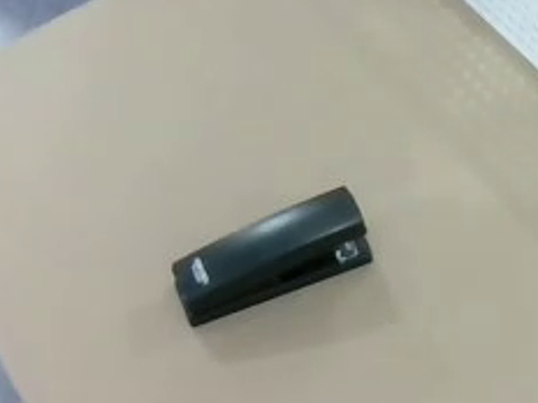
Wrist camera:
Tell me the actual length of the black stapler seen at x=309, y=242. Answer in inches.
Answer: 4.5
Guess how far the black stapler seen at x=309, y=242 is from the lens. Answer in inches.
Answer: 18.9
